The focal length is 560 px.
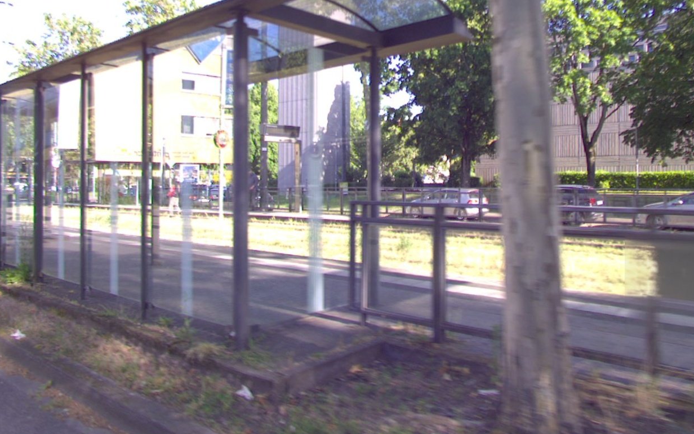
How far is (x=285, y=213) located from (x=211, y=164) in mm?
59266

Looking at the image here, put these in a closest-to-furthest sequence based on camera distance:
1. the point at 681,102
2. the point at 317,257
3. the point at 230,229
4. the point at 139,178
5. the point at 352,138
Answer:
the point at 139,178 → the point at 317,257 → the point at 230,229 → the point at 681,102 → the point at 352,138

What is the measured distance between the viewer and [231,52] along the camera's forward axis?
12.7 ft

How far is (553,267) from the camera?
28.1ft

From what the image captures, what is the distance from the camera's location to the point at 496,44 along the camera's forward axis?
8.71 ft

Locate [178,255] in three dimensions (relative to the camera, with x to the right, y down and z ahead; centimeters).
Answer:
(-249, 54, 863)

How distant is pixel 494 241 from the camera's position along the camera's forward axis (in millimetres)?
12450

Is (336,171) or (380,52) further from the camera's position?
(336,171)

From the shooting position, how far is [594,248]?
1093 cm

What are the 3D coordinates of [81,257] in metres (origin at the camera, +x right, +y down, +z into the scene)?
(-3.92, 0.56, 8.72)

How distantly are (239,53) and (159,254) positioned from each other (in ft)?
18.9

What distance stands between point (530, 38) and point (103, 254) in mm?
8190

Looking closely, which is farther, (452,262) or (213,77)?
(452,262)

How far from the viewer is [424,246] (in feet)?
38.9

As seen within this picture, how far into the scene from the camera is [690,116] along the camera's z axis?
29283 millimetres

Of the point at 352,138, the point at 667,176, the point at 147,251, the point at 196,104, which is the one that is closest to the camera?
the point at 196,104

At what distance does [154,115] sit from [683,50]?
38.9 metres

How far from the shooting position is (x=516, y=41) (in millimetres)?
2499

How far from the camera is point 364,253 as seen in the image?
11010 mm

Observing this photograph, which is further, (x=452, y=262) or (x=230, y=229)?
(x=230, y=229)

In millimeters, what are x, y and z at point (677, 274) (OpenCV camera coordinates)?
(4620, 791, 7632)

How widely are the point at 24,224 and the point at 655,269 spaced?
27.7 feet

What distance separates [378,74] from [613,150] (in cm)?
4795
